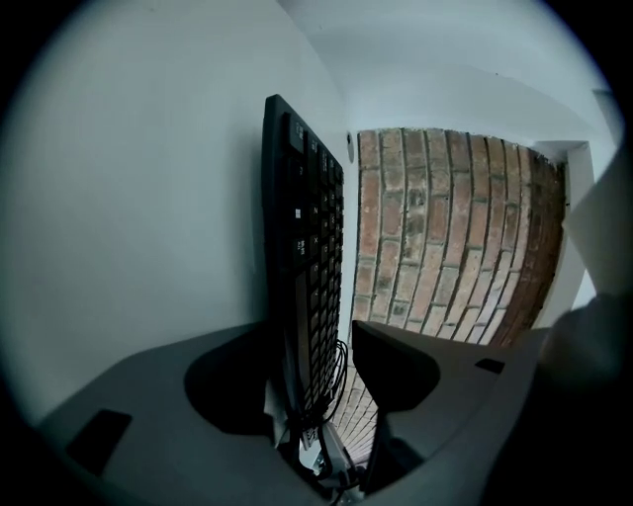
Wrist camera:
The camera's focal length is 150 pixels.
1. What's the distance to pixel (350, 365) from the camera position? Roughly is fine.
0.63 metres
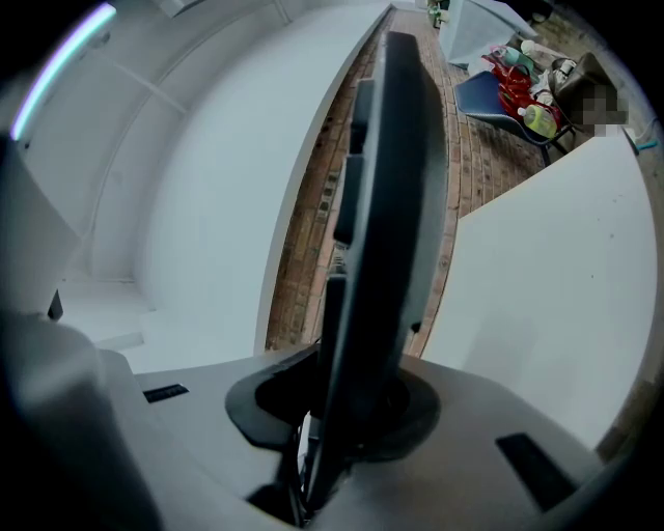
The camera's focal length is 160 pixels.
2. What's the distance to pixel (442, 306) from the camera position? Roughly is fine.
0.62 metres
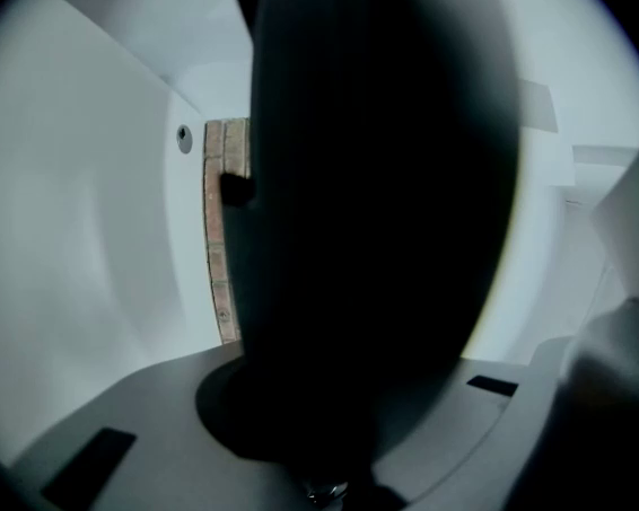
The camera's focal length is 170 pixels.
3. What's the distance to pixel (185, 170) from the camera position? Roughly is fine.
0.36 metres
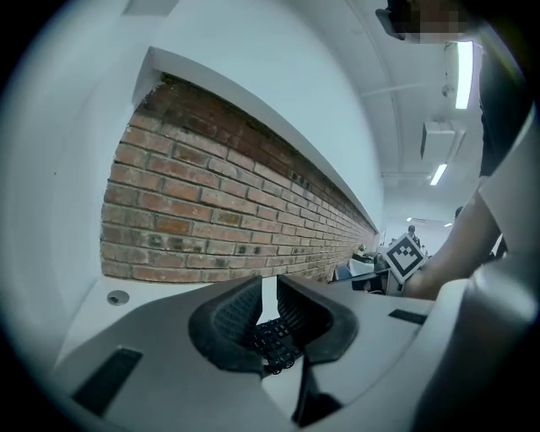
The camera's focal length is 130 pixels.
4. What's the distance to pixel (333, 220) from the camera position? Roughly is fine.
1.31 metres
